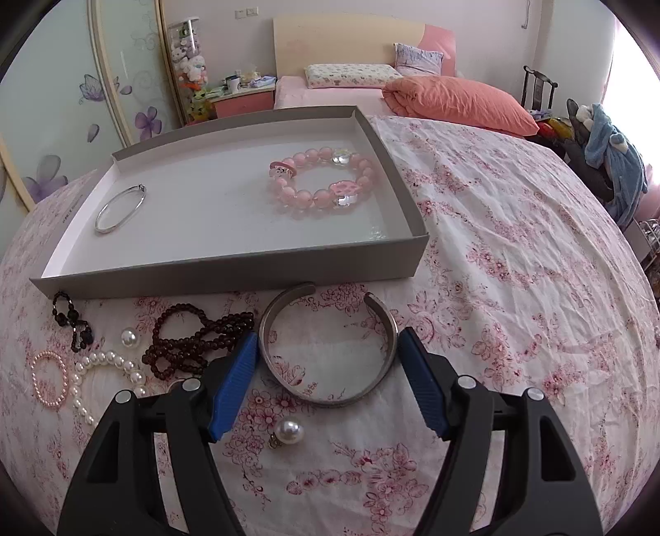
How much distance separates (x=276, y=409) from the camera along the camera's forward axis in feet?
0.337

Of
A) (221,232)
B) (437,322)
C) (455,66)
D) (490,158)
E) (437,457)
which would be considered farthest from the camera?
(455,66)

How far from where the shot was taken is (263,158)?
0.736ft

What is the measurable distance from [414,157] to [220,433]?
263mm

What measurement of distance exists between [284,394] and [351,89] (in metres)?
1.673

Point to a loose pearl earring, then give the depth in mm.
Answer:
[288,431], 89 mm

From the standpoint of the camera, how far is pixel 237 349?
3.85 inches

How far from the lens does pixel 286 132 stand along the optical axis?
0.249 meters

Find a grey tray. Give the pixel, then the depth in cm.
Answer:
[231,276], 12.3 cm

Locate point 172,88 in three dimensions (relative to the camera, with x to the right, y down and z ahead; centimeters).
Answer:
(-128.3, -146.3, 139.2)

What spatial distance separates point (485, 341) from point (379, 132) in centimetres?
25.1

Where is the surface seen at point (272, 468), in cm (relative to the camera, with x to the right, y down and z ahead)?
(-2.6, 8.9, 8.5)

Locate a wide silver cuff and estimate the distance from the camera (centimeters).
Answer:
(330,400), 10.6 centimeters

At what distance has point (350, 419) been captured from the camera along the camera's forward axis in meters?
0.100

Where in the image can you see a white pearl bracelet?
(103, 358)

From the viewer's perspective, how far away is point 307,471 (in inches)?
3.34

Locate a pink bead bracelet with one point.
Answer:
[317,198]

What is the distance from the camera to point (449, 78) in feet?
2.851

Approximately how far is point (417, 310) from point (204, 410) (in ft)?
0.370

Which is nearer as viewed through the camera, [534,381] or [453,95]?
[534,381]

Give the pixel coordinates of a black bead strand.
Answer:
(69,317)

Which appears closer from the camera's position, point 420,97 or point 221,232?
point 221,232

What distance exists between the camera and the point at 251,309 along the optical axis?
13.4 centimetres
